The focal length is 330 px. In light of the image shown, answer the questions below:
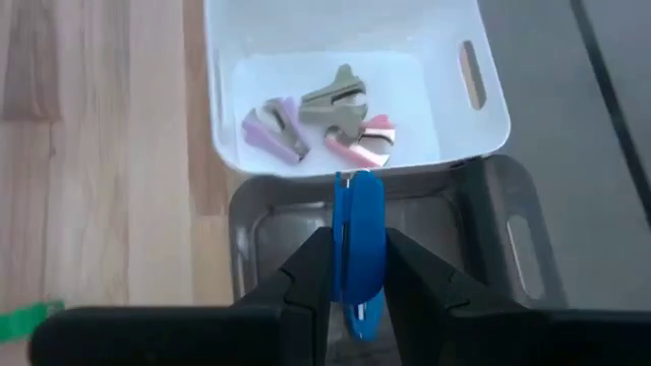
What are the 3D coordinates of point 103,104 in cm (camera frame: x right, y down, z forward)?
(-17.9, -6.4, 26.4)

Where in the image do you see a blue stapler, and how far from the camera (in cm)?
(358, 244), 9.4 cm

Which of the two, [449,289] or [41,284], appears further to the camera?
[41,284]

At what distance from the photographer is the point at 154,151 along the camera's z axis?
262 mm

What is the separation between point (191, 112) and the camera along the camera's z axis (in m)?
0.27

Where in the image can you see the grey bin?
(488, 220)

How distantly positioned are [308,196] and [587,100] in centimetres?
32.1

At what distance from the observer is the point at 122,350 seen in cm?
3.7

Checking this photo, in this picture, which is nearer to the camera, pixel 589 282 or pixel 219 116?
pixel 219 116

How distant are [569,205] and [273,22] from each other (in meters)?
0.32

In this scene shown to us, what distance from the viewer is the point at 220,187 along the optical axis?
0.865 feet

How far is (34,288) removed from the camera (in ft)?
0.74

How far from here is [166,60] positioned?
0.924ft

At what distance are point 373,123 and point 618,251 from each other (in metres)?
0.27

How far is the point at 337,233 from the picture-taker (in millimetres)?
98

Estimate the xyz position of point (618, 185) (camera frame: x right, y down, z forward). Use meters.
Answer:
(0.293, 0.001, 0.330)

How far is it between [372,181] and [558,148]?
1.049 feet

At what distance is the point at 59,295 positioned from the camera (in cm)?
22.8

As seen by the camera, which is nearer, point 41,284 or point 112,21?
point 41,284
